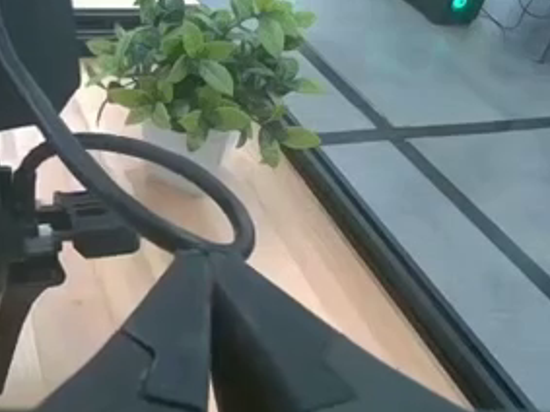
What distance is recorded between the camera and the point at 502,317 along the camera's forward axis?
1.793 metres

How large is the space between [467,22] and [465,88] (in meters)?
0.805

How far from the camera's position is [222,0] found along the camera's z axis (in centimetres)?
307.8

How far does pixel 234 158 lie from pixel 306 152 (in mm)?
60

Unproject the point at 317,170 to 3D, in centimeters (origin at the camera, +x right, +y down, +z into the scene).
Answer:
(3.2, -3.0, 52.7)

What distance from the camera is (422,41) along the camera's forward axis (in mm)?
3175

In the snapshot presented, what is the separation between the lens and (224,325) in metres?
0.090

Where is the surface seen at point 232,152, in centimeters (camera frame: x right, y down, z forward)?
(-3.8, -4.6, 54.6)

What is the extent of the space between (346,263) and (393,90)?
2.323 meters

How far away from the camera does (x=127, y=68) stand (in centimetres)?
41.2

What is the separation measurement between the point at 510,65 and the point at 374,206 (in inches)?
59.66

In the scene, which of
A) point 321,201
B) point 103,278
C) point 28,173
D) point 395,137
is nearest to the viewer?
point 28,173

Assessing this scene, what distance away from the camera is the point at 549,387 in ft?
5.385

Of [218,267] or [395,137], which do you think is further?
[395,137]

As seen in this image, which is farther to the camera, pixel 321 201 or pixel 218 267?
pixel 321 201

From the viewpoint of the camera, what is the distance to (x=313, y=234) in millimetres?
489

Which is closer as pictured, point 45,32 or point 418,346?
point 45,32

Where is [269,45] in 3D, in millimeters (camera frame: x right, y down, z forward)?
(-5, -98, 390)

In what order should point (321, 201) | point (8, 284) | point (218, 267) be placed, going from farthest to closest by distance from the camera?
1. point (321, 201)
2. point (8, 284)
3. point (218, 267)

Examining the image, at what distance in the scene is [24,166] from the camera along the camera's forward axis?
23.1 centimetres

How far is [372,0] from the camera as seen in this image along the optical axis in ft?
11.407

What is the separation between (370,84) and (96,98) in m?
2.247
